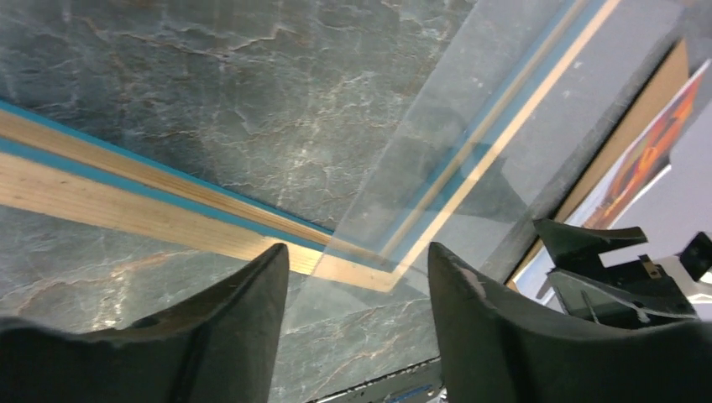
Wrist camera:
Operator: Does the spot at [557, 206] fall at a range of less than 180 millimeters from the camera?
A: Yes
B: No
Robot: B: No
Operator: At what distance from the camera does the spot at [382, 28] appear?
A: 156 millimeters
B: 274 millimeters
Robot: A: 156 millimeters
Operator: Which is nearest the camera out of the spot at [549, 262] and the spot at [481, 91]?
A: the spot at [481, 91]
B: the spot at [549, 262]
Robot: A: the spot at [481, 91]
